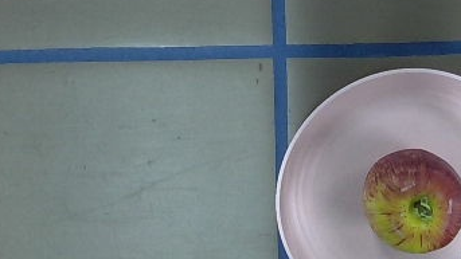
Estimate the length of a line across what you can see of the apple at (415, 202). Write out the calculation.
Physical span ≈ 7.1 cm
Edge pixels: (398, 150), (431, 250)
Span in the image = √((431 − 398)² + (250 − 150)²) = 105 px
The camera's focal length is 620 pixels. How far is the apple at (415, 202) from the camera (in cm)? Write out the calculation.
Distance = focal length × physical span ÷ span in the image = 620 × 7.1 ÷ 105 = 41.9 cm
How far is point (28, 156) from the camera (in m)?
0.48
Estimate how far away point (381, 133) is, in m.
0.48
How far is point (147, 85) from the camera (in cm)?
47.0
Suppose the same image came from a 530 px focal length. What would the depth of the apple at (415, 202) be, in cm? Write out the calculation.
Distance = focal length × physical span ÷ span in the image = 530 × 7.1 ÷ 105 = 35.8 cm
